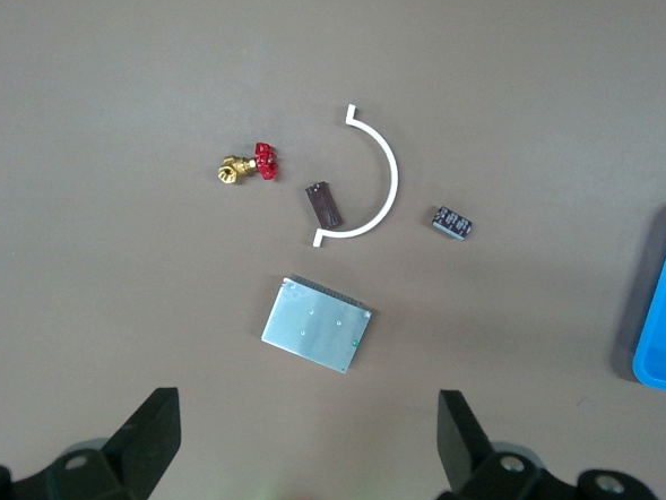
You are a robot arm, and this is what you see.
How far from the brown block seen at x=322, y=205 is the capacitor seen at x=451, y=221? Roughly is fine. Tell me briefly. Best guess: 0.18 metres.
How far from the grey metal box seen at x=316, y=325 is the white arc bracket seen at x=394, y=180? Roughly is fine. Tell me briefly. Best guess: 0.23 metres.
How far from the red-handled brass valve seen at x=249, y=165 is pixel x=122, y=172? Roughly is fine. Tell me briefly. Best guess: 0.20 metres.
How far from pixel x=1, y=50 is pixel x=171, y=489? Roughly is fine. Tell me briefly. Best guess: 0.71 metres.
How far from pixel x=431, y=325 is pixel x=473, y=307? Roughly is fine. Tell me briefly. Best guess: 0.07 metres.
How far from pixel x=628, y=94 is pixel x=216, y=420? Roughly is fine. Tell me briefly. Best guess: 0.76 metres.
Guess how far the brown block seen at x=322, y=205 is from the lens. Roughly is fine. Tell me briefly. Depth: 0.60 metres.
The grey metal box seen at x=316, y=325 is less than 0.38 metres from camera, true? Write 1 for yes and 0 for no. 0
